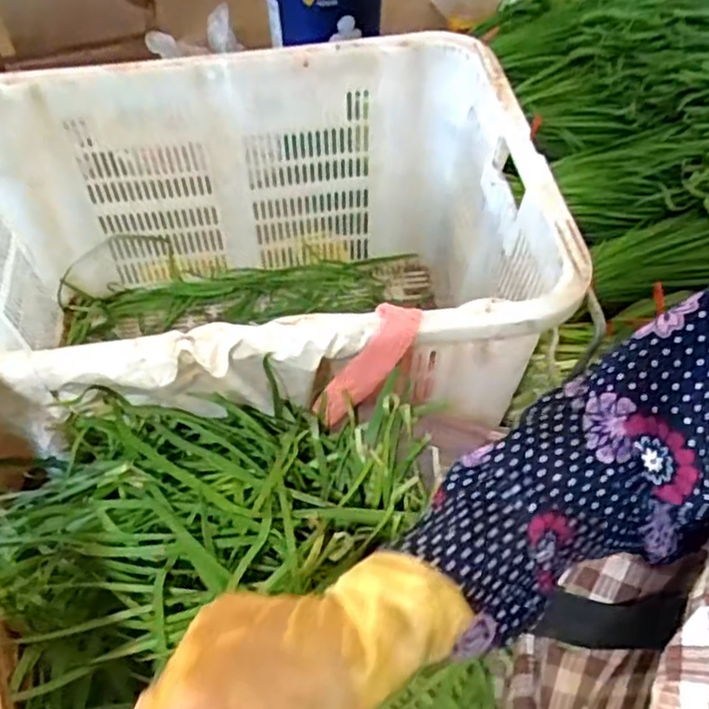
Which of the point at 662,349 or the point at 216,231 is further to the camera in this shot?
the point at 216,231

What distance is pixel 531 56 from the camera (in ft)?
3.766

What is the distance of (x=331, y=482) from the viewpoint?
0.588 metres

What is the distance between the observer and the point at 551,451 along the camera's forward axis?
12.92 inches

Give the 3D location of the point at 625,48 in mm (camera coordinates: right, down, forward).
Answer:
(404, -458, 1069)

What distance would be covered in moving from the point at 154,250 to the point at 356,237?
311 mm

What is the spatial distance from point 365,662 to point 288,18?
1611 mm

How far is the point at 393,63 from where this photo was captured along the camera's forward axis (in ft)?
2.795

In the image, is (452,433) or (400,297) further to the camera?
(400,297)

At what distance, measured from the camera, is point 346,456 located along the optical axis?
59.3 centimetres

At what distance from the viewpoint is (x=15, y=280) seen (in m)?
0.914

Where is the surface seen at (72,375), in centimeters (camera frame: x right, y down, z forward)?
(-23.3, 1.7, 55.0)

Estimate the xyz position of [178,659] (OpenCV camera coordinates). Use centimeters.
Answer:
(-7.1, 12.4, 26.6)

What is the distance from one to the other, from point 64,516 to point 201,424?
0.500ft

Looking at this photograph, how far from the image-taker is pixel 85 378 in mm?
555

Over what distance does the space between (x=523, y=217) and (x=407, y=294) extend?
15.10 inches

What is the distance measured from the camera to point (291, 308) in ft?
3.492

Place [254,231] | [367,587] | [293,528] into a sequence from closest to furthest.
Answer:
1. [367,587]
2. [293,528]
3. [254,231]

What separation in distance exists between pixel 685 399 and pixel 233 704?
234 millimetres

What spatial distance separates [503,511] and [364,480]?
274mm

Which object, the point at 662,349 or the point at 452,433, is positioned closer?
the point at 662,349

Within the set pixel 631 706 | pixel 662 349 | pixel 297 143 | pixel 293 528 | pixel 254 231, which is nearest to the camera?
pixel 662 349

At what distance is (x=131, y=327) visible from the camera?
3.361ft
